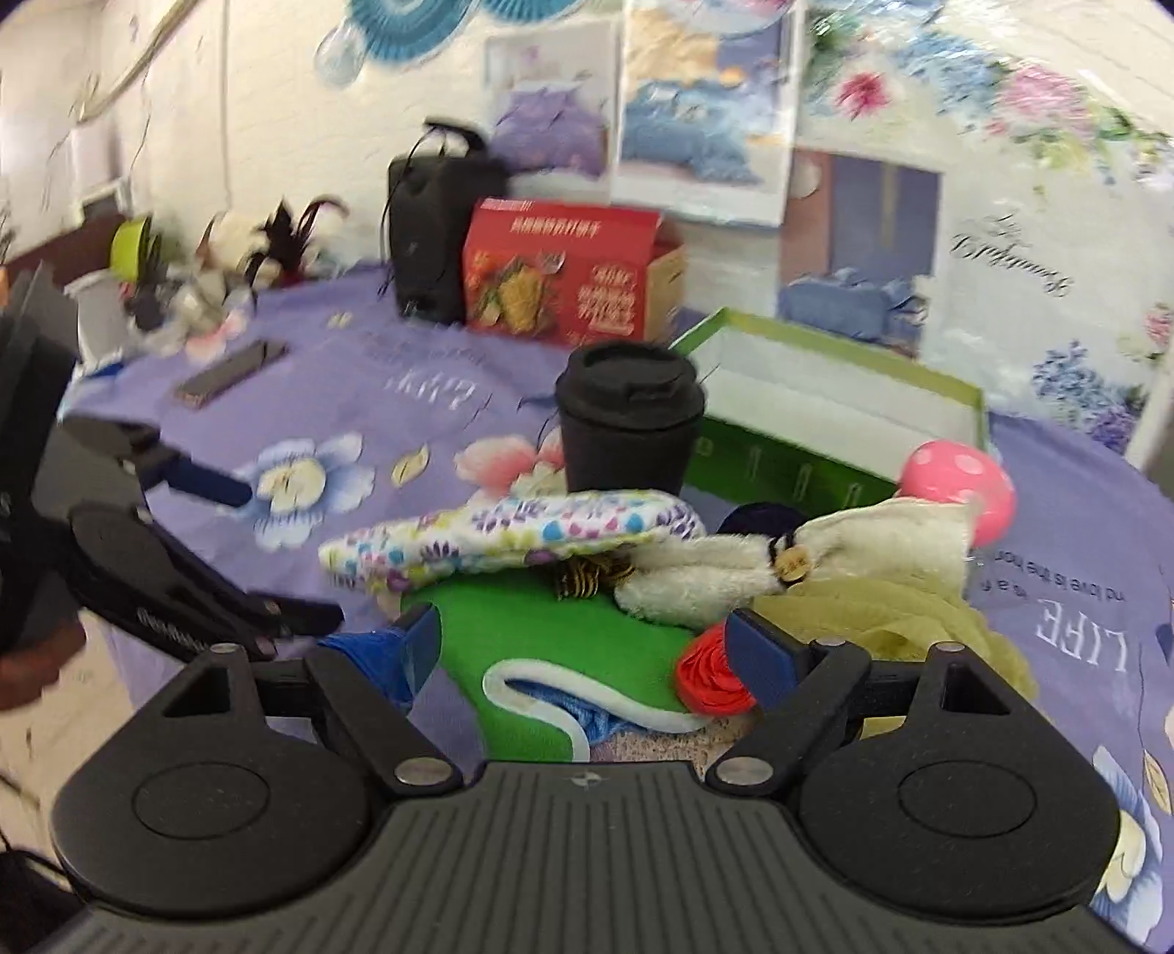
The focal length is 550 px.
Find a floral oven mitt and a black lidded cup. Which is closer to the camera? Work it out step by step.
Floral oven mitt: at (514, 536), depth ~ 20.6 cm
Black lidded cup: at (628, 426), depth ~ 27.7 cm
Compare the depths: 20.6 < 27.7
Closer: floral oven mitt
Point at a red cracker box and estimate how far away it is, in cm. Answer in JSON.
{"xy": [566, 283], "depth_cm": 56.2}
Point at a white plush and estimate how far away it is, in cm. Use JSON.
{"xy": [844, 558], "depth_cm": 22.4}
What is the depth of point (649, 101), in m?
0.515
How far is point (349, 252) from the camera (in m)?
0.868
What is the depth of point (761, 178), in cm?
49.5
